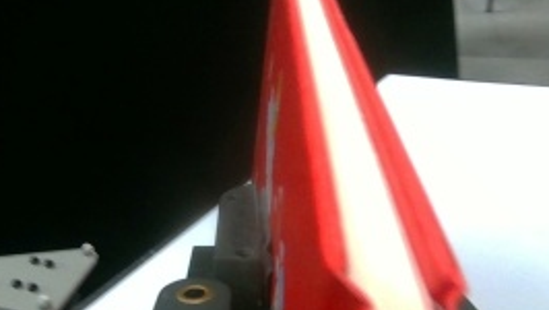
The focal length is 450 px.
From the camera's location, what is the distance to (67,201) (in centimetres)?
95.9

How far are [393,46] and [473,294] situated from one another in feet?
4.418

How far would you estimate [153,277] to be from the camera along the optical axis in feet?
1.340

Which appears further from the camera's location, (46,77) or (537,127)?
(46,77)

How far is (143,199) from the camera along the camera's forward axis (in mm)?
1087

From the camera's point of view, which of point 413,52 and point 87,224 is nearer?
point 87,224

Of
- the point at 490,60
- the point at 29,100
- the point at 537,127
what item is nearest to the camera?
the point at 537,127

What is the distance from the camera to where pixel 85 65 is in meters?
0.954

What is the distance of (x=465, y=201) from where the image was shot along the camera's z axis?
1.178ft

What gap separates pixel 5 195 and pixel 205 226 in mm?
635

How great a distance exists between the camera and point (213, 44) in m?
1.145

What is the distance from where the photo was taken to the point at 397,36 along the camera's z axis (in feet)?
4.967

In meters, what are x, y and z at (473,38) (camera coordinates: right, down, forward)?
(0.915, -0.534, 2.182)

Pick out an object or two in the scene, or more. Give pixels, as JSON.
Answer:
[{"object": "book", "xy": [323, 199]}]

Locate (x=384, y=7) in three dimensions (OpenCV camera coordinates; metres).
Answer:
(0.344, -0.462, 1.479)

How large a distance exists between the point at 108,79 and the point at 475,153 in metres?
0.818

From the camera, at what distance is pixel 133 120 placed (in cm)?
104.4

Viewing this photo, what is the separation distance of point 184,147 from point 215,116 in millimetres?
118
